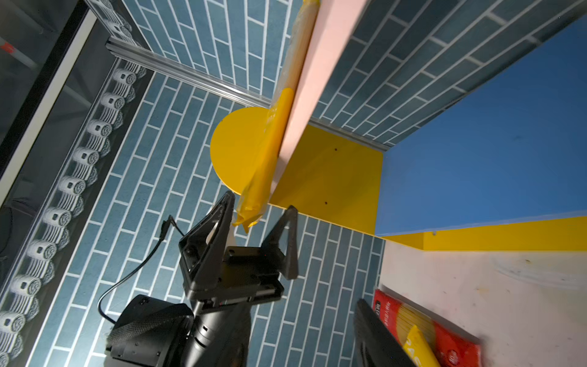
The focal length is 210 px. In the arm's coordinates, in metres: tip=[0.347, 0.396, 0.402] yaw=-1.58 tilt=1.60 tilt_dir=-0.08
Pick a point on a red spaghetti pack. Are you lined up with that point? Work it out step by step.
Red spaghetti pack: pixel (457, 352)
Spot straight below the gripper: (296, 310)
Offset right in the picture ≈ -0.169 m, ignoring height (the point only appears right of the landing spot because of the viewpoint)
Offset up in the picture ≈ 0.157 m, ignoring height (the point only appears below the landing spot because of the viewpoint)
Picture right, in the arm's axes = (cos(yaw), sin(yaw)) = (cos(-1.58), sin(-1.58)) = (-0.009, -1.000)
Picture up, in the arm's axes = (-sin(yaw), cos(yaw)) = (1.000, -0.009)
Move = offset right · picture right + offset up · picture up = -0.169 · (-0.009, -1.000) + 0.157 · (1.000, -0.009) = (0.159, 0.168) m
New position = tip + move = (0.347, 0.396) + (0.159, 0.168) = (0.506, 0.564) m
Length of the move = √(0.159² + 0.168²) = 0.231 m
Lined up (within 0.02 m)? 0.231 ≥ 0.02, so no
